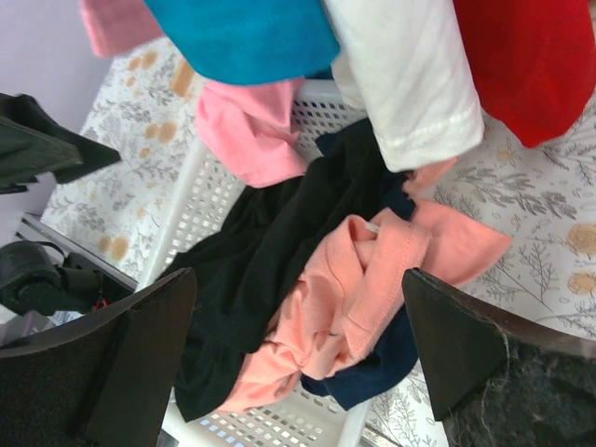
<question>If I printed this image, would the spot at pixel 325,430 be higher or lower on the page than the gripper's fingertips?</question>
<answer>lower</answer>
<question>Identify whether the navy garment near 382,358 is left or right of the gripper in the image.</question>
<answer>right</answer>
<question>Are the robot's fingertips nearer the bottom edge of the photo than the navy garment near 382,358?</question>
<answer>no</answer>
